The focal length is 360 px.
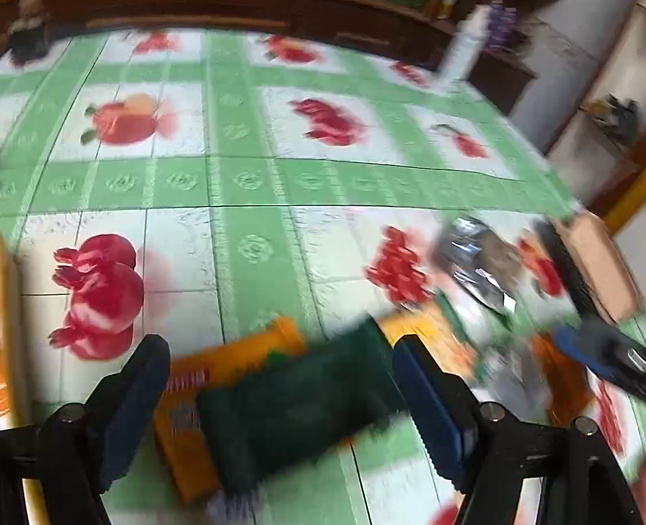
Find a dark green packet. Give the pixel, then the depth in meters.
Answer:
[302, 410], 0.143 meters

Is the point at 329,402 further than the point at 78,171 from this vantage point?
No

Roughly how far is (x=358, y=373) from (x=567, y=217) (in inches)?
16.49

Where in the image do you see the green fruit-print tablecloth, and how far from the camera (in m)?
(250, 178), 0.277 m

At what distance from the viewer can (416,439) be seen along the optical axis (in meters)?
0.195

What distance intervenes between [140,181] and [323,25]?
3.705ft

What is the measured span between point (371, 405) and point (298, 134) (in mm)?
268

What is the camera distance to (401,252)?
279mm

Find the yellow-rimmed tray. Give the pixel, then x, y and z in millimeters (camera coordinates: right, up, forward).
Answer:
[7, 294], at (-161, -20, 129)

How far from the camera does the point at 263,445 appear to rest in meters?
0.134

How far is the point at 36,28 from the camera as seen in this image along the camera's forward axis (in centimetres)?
26.7

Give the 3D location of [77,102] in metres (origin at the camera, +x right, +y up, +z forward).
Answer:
(-0.248, 0.163, 0.272)

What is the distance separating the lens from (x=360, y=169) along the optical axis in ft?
1.075

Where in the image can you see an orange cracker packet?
(227, 363)

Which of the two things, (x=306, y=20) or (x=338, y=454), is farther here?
(x=306, y=20)

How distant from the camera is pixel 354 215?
287mm

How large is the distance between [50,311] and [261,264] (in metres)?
0.142

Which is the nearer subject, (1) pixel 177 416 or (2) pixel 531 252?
(1) pixel 177 416

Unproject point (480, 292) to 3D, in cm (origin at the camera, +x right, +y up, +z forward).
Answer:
(12.7, -2.5, 26.5)

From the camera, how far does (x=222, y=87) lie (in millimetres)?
349

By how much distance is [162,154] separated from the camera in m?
0.264
